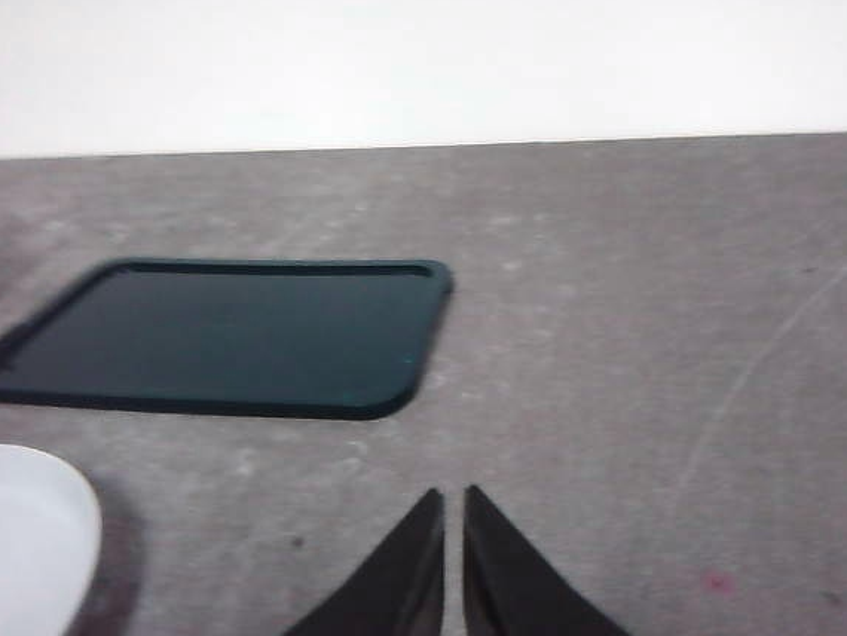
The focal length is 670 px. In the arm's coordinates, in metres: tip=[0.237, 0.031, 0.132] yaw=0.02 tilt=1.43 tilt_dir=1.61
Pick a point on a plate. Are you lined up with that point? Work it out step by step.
Plate: pixel (33, 517)
Where the gripper would land if lowered straight down: below the image
Offset right in the image ~ -0.192 m
Offset up in the image ~ 0.122 m
Image right, in the arm's axes = (cos(yaw), sin(yaw)) = (cos(0.02), sin(0.02)) = (1.000, 0.020)
Image up, in the arm's axes = (-sin(yaw), cos(yaw)) = (-0.020, 1.000)
Move = offset right * image right + offset up * image up = -0.192 * (1.000, 0.020) + 0.122 * (-0.020, 1.000) = (-0.194, 0.118) m
New position = tip + move = (0.237, 0.031) + (-0.194, 0.118) = (0.043, 0.149) m
Distance to move = sqrt((-0.194)**2 + 0.118**2) = 0.227 m
Lined up (within 0.02 m)? 0.227 >= 0.02, so no
